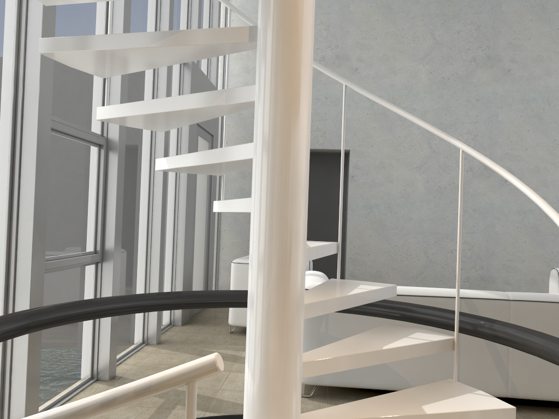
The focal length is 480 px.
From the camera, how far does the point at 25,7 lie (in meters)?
2.33

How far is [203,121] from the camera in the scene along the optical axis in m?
5.46

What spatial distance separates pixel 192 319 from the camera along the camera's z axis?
5.15 m

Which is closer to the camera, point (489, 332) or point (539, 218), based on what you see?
point (489, 332)

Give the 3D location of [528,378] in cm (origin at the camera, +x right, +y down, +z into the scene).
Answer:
(149, 101, 289)

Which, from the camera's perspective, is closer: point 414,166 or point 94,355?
point 94,355

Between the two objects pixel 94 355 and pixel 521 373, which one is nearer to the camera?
pixel 521 373

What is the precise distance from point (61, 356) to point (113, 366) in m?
0.52

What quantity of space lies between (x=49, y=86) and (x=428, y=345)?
2189 millimetres

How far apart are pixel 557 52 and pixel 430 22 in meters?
1.73

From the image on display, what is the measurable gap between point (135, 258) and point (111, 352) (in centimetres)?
86

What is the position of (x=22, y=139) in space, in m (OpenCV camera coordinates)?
(-1.24, -0.34, 2.33)

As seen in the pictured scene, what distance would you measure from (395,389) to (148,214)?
2414 mm

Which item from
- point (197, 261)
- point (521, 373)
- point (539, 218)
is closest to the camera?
point (521, 373)

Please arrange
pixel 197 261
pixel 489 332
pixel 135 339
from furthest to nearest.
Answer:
pixel 197 261
pixel 135 339
pixel 489 332

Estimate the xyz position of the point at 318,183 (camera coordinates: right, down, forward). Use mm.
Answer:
(573, -380, 7104)

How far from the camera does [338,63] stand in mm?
6762

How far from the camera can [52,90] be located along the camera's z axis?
2641mm

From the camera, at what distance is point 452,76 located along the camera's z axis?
662 cm

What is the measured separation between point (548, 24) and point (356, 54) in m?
2.57

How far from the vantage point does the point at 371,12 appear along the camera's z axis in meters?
6.74

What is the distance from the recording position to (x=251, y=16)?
688 cm

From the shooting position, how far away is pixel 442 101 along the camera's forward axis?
21.7 ft
